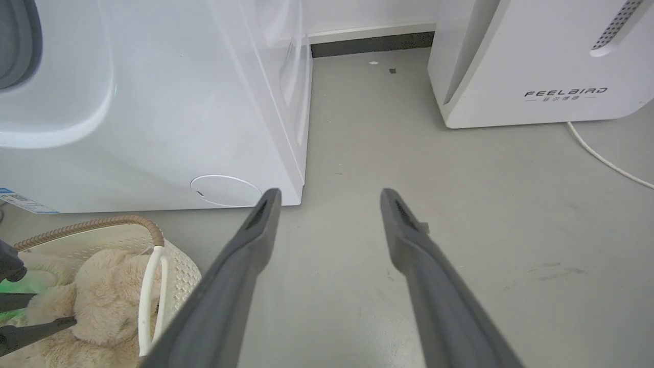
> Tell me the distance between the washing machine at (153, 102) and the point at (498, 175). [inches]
Around 21.9 in, point to point.
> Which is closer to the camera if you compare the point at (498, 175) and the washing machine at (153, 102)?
The washing machine at (153, 102) is nearer.
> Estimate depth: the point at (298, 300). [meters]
0.401 m, roughly.
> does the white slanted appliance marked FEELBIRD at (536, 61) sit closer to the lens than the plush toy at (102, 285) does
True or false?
false
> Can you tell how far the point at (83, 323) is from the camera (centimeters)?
I'd say 30.4 cm.
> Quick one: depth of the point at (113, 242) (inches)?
Close to 14.1 in.
